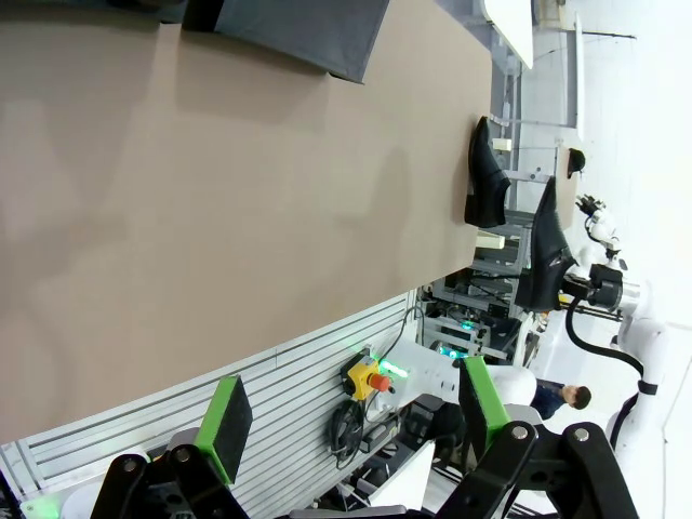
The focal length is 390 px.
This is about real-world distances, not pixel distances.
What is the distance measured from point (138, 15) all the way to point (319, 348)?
2.281 ft

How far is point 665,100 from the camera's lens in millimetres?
2730

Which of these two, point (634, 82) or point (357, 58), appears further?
point (634, 82)

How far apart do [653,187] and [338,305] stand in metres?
3.901

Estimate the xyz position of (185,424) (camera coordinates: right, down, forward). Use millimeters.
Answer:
(-268, 262, 579)

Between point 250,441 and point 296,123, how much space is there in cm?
59.0

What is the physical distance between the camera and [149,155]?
0.325 metres

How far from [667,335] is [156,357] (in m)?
0.897

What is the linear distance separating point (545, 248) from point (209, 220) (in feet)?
1.992

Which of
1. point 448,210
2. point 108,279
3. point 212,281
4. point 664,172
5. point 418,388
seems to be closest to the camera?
point 108,279

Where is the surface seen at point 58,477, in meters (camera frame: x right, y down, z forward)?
(-0.414, 0.303, 0.395)

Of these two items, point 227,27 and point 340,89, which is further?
point 340,89

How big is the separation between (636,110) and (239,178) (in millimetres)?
4197

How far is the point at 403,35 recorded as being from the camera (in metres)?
0.588

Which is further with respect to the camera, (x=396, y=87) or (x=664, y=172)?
(x=664, y=172)

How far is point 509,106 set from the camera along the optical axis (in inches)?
146.10

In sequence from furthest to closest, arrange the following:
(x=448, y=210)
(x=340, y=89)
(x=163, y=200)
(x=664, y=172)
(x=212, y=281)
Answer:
(x=664, y=172) > (x=448, y=210) > (x=340, y=89) > (x=212, y=281) > (x=163, y=200)

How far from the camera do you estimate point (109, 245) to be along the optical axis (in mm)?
313

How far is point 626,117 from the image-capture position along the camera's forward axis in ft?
9.984

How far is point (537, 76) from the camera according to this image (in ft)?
11.447

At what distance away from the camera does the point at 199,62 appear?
337 millimetres

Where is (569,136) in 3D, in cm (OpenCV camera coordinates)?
(221.9, -129.5, 336.9)

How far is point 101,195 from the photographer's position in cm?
29.6
